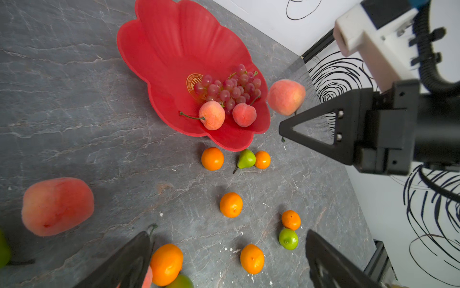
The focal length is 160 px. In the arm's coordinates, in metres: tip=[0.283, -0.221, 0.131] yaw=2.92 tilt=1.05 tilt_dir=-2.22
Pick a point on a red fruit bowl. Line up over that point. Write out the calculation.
Red fruit bowl: pixel (139, 50)
Going straight down, the gripper lands at: (164, 234)
Error right in the image ≈ -0.073 m
Error up in the image ≈ 0.198 m
Image right, in the arm's axes = (cos(yaw), sin(yaw)) = (cos(2.92), sin(2.92)) = (-0.976, 0.220)
Image up, in the arm's axes = (-sin(yaw), cos(yaw)) = (-0.220, -0.976)
Move = error right × image right + error up × image up = -0.073 × (-0.976, 0.220) + 0.198 × (-0.220, -0.976) = (0.028, -0.209) m
New position = tip + move = (0.283, -0.221) + (0.028, -0.209) = (0.311, -0.430) m
Length of the move = √(0.028² + (-0.209)²) = 0.211 m
Lined up already (within 0.02 m)? 0.211 ≥ 0.02, so no
